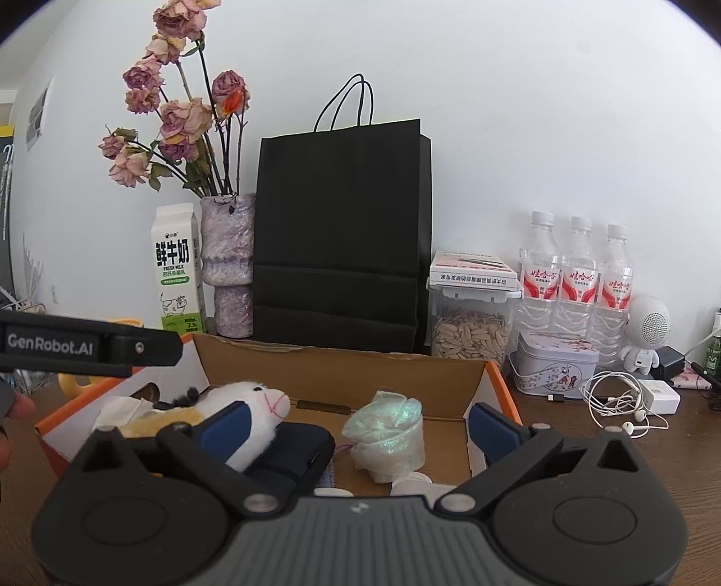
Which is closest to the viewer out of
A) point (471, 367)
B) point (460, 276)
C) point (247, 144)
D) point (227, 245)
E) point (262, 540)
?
point (262, 540)

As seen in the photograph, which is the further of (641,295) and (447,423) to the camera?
(641,295)

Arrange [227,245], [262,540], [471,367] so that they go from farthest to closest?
[227,245], [471,367], [262,540]

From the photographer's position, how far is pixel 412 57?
1.371 ft

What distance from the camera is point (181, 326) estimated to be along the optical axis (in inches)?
20.33

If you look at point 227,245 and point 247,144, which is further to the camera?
point 247,144

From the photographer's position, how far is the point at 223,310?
54.3 centimetres

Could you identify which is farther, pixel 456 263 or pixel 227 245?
pixel 227 245

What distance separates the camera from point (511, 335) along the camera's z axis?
1.397 ft

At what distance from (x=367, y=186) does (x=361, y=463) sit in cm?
33.0

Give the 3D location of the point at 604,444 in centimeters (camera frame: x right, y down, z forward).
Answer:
(6.4, 3.1, 6.8)

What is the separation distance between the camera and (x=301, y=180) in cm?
44.0

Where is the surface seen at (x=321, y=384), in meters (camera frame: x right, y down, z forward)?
(-0.042, 0.061, 0.343)

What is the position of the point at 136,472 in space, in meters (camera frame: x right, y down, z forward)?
(-0.049, 0.032, 0.056)

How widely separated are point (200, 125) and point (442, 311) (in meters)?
0.43

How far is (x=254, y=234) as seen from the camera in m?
0.48

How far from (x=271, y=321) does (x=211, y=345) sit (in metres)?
0.16

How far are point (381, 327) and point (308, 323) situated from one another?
111 millimetres

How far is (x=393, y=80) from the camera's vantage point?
1.451 feet

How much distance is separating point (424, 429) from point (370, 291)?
0.20m

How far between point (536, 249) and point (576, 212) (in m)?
0.10

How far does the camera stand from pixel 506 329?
392 mm

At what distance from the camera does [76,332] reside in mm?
94
